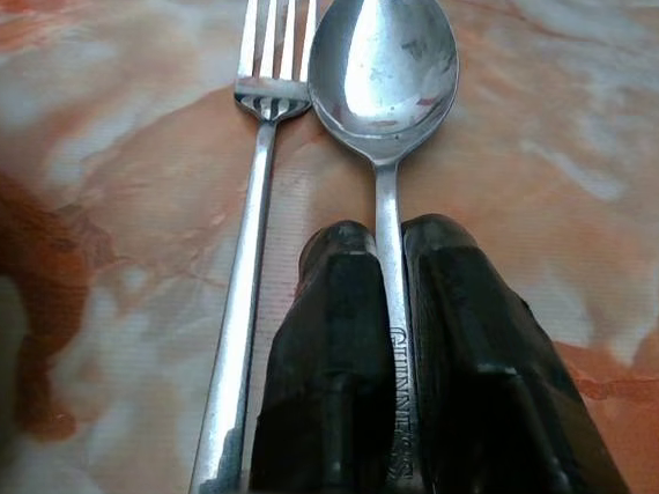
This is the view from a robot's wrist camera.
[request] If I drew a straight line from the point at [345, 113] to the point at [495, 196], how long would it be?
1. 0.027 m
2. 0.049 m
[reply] 2.
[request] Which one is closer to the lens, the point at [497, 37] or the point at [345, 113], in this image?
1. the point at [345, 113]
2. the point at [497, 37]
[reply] 1.
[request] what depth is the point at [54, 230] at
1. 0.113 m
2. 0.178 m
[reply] 1.
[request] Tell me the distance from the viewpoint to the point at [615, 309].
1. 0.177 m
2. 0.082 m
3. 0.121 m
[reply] 3.
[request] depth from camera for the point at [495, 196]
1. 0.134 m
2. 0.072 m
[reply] 1.
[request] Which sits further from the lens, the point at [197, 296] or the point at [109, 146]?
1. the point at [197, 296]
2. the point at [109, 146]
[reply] 2.
